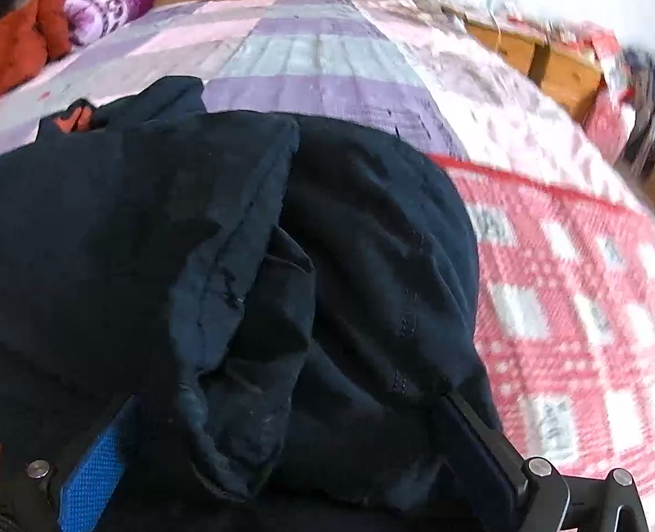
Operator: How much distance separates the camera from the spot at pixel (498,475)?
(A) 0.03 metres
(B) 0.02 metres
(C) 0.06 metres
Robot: C
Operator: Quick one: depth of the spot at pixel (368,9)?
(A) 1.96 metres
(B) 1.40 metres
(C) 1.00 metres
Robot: C
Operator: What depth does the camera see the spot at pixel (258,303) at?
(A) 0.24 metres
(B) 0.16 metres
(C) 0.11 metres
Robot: C
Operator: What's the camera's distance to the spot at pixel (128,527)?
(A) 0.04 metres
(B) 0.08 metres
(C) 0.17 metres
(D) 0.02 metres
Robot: B
